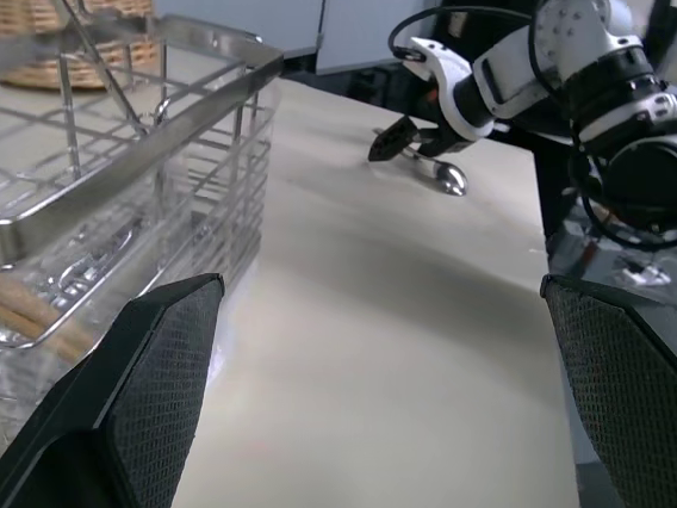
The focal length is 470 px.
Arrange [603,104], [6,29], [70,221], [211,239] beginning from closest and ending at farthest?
[70,221], [211,239], [603,104], [6,29]

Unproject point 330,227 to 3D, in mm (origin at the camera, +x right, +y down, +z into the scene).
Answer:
(-7, -22, 383)

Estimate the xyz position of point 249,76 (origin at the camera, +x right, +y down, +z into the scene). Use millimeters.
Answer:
(-38, -76, 201)

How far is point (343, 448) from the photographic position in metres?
0.217

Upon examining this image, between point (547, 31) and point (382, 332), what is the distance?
258 millimetres

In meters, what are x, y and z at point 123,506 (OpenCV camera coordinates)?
(-0.028, 0.033, 0.060)

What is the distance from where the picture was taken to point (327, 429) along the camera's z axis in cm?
22.4

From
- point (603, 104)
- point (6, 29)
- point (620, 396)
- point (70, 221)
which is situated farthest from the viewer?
point (6, 29)

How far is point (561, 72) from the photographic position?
34.9cm

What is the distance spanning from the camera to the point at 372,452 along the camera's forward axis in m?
0.219

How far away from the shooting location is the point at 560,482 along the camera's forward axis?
0.737 feet

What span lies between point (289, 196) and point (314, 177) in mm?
51

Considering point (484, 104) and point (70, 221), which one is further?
point (484, 104)

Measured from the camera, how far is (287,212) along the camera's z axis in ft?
1.277

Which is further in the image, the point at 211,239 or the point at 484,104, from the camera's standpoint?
the point at 484,104

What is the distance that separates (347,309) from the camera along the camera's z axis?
30.2 cm

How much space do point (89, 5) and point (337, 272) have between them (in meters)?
0.375

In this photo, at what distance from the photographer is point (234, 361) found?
0.248 meters

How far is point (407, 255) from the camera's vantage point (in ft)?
1.216

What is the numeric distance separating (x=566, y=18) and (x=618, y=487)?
0.355m

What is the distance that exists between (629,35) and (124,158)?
14.06 inches

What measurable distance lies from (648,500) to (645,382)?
0.017 meters

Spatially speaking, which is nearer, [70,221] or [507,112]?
[70,221]
